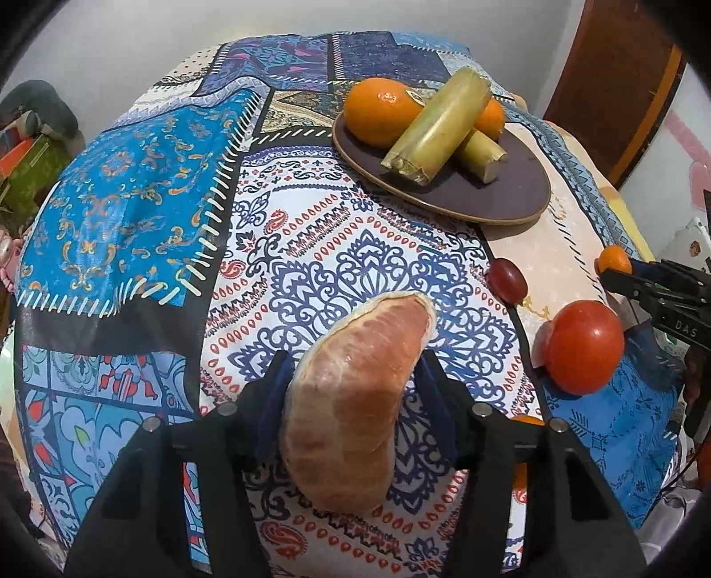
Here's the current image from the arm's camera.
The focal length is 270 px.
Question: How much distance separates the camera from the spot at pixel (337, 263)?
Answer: 14.6 centimeters

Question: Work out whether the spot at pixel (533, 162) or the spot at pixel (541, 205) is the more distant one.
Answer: The spot at pixel (533, 162)

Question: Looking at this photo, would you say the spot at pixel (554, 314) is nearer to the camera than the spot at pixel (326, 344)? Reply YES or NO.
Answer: NO

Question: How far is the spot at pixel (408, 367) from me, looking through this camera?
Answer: 10.1 centimeters

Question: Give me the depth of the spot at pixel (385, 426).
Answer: 8.6 centimeters

